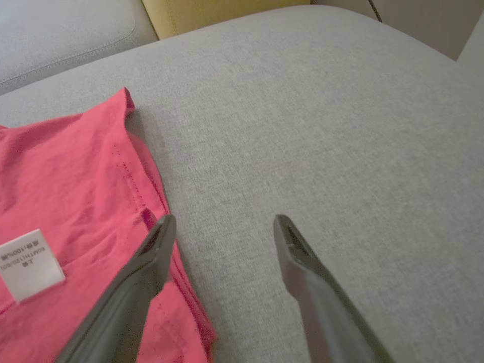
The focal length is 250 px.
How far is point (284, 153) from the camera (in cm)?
18.4
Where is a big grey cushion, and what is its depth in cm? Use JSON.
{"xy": [309, 119], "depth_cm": 20.1}
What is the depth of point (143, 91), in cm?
25.4
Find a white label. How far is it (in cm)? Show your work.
Location: (24, 260)
Endpoints: (13, 239), (39, 291)
Size in the image = √((39 − 13)² + (291 − 239)²) = 58 px
True size ≈ 3.3 cm
Depth = focal length × true size / size in the image = 250 × 3.3 / 58 = 14.2 cm
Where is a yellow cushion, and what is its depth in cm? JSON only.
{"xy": [177, 15], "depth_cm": 44.5}
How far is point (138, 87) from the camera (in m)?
0.260
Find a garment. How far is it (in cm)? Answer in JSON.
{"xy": [58, 175], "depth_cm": 18.8}
